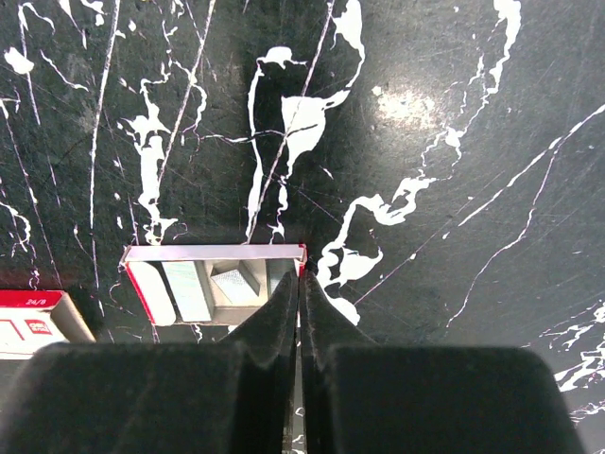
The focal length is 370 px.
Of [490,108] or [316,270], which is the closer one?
[490,108]

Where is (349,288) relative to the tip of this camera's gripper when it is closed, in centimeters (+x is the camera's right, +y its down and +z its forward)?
(2.1, 0.4, 0.6)

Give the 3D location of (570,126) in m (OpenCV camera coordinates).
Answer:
(0.079, -0.031, 0.108)

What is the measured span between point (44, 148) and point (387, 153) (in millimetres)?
109

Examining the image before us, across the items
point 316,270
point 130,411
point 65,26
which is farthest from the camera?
point 316,270

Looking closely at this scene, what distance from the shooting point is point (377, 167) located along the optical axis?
119mm

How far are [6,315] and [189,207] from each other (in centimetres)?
10.0

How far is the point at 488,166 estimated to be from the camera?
0.12 meters

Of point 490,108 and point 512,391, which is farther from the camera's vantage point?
point 490,108

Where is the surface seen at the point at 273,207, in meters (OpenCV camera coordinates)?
(-0.010, -0.008, 0.130)

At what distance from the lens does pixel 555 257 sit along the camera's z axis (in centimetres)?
14.0

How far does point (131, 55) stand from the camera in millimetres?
99

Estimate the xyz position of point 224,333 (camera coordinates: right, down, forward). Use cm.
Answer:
(-3.8, 5.0, 17.9)

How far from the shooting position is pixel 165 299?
0.15 m

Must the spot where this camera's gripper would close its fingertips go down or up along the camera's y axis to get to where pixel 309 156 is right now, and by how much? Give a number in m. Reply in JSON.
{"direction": "up", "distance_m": 0.043}

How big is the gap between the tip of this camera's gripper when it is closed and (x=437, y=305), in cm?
6.2

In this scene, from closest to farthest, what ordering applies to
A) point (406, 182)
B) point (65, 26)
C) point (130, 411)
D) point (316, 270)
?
point (130, 411) → point (65, 26) → point (406, 182) → point (316, 270)

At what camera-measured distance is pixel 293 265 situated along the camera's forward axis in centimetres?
14.7

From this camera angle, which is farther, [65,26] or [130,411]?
[65,26]

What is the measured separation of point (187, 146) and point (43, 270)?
9.4 centimetres

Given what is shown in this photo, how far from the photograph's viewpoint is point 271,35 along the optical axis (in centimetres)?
9.5

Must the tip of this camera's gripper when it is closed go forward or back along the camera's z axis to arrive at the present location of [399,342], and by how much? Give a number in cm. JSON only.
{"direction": "forward", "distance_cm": 2.9}

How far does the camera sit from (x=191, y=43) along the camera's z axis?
9.7 cm

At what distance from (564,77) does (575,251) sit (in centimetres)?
7.0

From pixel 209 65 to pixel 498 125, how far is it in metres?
0.09

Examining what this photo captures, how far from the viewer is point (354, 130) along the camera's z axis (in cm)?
11.1
